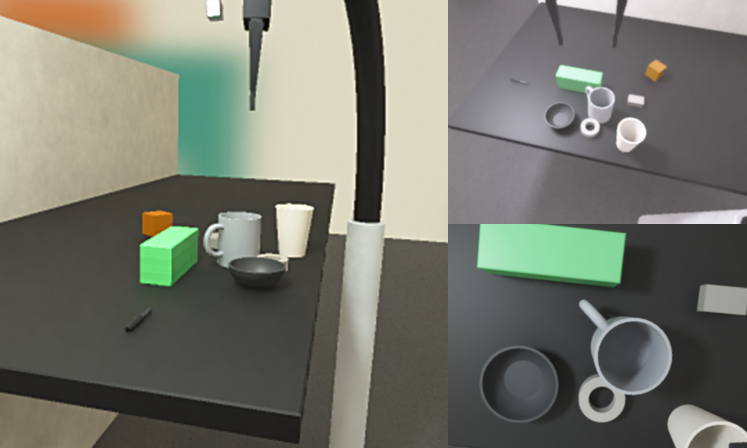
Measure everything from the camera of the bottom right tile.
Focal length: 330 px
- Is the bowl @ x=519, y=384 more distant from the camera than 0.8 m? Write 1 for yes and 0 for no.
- 0
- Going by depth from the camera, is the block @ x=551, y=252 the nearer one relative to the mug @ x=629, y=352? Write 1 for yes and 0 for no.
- 1
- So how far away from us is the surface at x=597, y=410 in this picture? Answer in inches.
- Close to 15.4 in.
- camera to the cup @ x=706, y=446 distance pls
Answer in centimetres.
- Its depth is about 39.1 cm.
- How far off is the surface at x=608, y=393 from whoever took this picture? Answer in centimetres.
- The depth is 40.4 cm.
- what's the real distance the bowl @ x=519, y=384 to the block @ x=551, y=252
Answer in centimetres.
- I get 16.4 cm.
